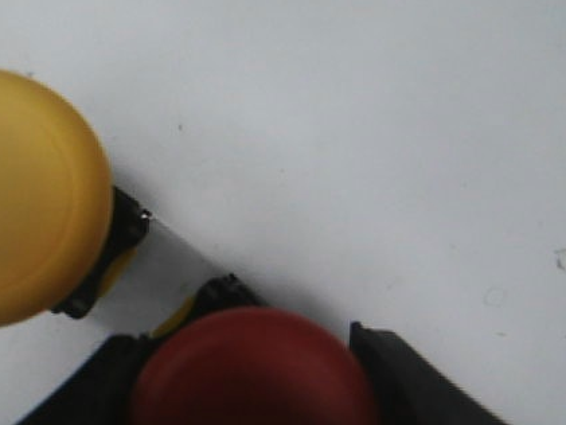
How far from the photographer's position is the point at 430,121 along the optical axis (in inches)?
7.26

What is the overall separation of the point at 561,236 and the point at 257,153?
3.42 inches

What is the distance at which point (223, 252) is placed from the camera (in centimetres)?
17.2

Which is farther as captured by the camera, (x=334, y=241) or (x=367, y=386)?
(x=334, y=241)

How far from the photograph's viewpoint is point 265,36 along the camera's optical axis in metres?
0.18

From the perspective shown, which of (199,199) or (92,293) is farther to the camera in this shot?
(199,199)

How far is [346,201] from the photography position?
179 millimetres

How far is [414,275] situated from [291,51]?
2.71 inches

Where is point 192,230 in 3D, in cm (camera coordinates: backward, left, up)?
(-17.2, 2.4, -0.5)

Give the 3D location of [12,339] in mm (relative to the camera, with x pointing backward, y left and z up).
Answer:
(-162, 68, -32)

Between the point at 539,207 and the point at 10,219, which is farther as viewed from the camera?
the point at 539,207

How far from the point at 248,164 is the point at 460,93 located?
0.205 ft

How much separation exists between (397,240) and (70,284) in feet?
0.34

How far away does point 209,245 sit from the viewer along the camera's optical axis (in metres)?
0.17

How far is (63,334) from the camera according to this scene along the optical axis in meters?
0.16

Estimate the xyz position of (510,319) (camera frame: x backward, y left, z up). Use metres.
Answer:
(-0.183, -0.061, -0.029)

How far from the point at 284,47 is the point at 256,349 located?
105 millimetres

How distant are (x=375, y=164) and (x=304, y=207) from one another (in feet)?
0.07

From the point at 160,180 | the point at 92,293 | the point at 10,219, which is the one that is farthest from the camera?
the point at 160,180

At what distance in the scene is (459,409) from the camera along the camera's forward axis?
9.2 centimetres

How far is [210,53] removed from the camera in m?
0.18

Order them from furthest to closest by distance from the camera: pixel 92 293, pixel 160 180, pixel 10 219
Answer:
pixel 160 180
pixel 92 293
pixel 10 219

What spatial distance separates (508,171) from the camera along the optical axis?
0.19 metres
